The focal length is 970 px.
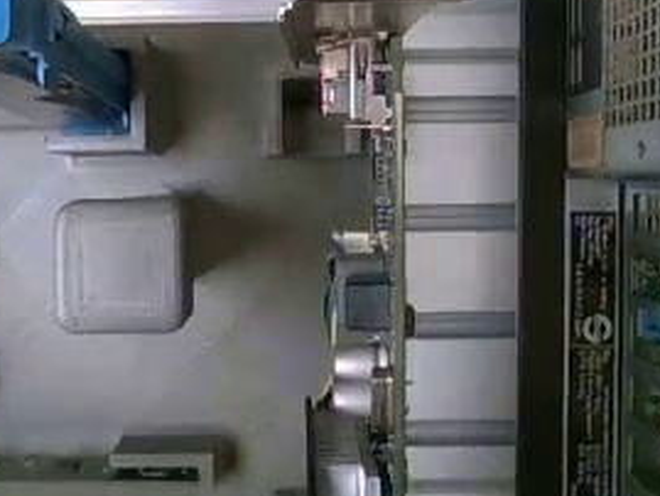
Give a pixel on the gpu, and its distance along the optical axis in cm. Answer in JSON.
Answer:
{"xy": [371, 310], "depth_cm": 13.7}

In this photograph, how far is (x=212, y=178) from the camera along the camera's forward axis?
349mm

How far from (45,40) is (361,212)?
0.170 m

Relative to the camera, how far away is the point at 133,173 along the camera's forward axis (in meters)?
0.348

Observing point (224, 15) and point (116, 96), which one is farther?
point (224, 15)

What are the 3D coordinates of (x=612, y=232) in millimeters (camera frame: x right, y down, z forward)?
(97, -6, 341)

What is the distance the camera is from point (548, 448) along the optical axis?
347 millimetres

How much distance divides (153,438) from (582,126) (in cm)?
18.5

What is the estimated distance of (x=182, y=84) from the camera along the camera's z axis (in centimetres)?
34.7

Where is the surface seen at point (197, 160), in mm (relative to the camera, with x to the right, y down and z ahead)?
(-48, -32, 348)

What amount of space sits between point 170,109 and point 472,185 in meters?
0.114

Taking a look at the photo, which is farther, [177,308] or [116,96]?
[116,96]

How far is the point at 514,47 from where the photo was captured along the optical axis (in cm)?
35.5

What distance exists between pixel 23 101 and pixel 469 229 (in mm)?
170

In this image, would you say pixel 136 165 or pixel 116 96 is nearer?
pixel 116 96

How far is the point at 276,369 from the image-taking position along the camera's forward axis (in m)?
0.354

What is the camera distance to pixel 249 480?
355 mm

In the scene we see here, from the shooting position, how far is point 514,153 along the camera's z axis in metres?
0.358
